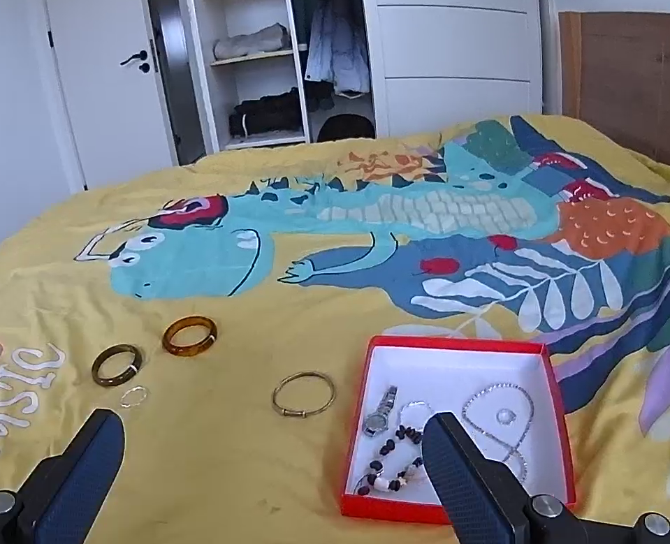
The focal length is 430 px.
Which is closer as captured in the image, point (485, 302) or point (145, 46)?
point (485, 302)

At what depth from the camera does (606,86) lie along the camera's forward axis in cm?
110.5

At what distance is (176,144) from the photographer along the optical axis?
200.0cm

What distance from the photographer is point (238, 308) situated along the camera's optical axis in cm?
61.5

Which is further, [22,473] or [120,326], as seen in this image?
[120,326]

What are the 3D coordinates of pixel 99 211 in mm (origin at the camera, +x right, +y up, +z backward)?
(-669, 183, -1098)

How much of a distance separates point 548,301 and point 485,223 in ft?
0.88

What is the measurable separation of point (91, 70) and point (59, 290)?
5.906ft

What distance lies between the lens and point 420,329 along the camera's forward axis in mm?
541

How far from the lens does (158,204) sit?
1.08 meters

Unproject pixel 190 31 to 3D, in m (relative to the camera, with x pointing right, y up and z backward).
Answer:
(-0.548, 0.994, -1.482)

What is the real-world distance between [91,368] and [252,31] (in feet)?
6.41

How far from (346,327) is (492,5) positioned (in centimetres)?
157.8

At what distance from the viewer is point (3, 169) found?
5.661 ft

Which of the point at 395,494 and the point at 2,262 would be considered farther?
the point at 2,262

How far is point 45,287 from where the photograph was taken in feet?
2.33

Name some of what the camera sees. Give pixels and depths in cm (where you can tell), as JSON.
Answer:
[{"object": "watch", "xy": [379, 417], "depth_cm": 42.1}, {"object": "gold bangle", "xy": [302, 394]}, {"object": "amber bangle", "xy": [189, 337]}, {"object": "silver chain", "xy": [501, 424]}, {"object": "red jewelry box", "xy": [555, 417], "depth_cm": 37.4}, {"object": "door", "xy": [102, 54], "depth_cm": 179.1}]

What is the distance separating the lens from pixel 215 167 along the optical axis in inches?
49.52
